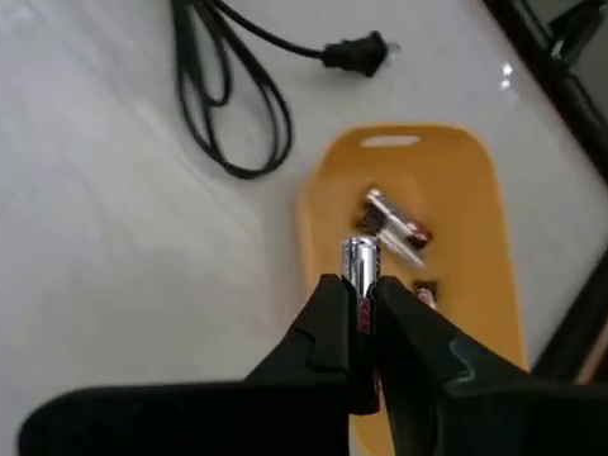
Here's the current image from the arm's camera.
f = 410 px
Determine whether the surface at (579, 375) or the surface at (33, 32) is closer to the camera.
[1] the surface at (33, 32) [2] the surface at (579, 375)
1
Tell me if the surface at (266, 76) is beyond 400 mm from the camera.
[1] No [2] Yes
1
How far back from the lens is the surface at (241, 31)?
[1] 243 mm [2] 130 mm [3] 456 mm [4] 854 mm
1
